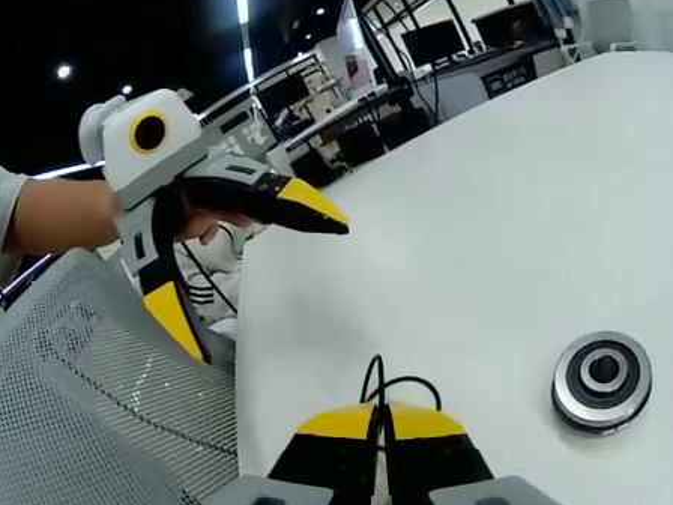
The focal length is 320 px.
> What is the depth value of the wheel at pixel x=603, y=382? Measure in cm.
7.8cm
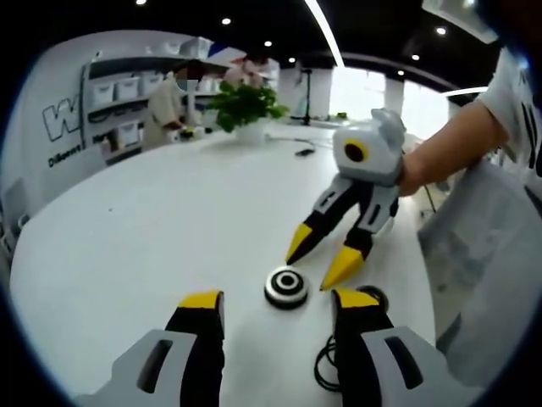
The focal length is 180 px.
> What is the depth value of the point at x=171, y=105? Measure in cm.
99.4cm
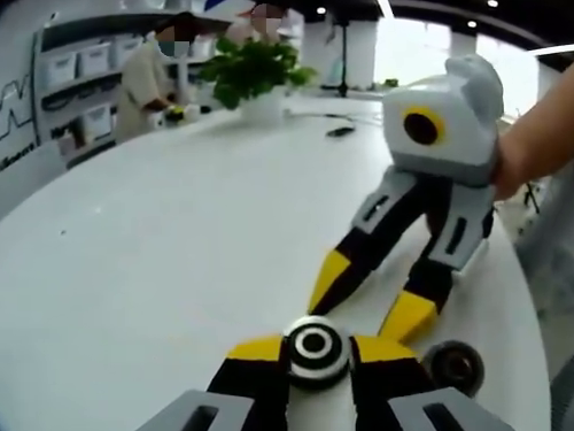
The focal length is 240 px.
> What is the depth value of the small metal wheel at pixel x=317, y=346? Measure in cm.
11.8cm
